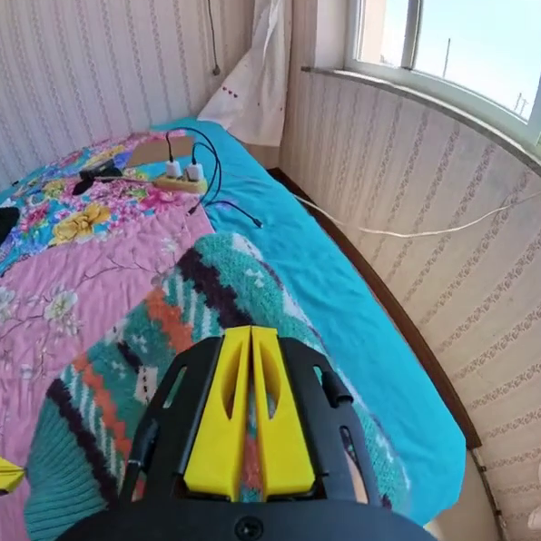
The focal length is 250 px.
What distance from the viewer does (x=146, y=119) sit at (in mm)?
1246

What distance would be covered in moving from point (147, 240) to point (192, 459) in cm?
58.0

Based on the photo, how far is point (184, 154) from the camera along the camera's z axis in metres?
0.924

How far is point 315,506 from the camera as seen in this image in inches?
1.51

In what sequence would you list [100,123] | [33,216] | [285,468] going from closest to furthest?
[285,468] < [33,216] < [100,123]

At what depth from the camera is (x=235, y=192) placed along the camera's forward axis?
0.697 metres

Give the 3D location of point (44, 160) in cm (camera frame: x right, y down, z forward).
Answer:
(-125.4, -72.9, 105.8)

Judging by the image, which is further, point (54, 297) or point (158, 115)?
point (158, 115)

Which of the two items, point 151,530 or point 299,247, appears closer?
point 151,530

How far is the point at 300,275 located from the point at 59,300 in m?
0.507

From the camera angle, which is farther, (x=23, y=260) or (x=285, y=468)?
(x=23, y=260)

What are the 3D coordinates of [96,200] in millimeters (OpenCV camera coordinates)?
(-560, -262, 719)

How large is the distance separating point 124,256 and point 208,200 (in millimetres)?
270

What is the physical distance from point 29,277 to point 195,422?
2.363 ft

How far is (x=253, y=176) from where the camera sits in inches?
30.28

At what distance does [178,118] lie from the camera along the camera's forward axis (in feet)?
4.358

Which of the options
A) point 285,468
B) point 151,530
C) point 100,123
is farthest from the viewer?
point 100,123

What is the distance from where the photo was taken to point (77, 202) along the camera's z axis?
71.7 centimetres

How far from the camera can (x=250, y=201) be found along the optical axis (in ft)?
2.179

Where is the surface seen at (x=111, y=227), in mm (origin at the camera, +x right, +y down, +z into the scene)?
(-422, -135, 608)

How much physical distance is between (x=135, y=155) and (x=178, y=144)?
0.185 metres

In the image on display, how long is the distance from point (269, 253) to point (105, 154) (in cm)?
105.3

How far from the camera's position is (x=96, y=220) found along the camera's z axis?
63.9 cm
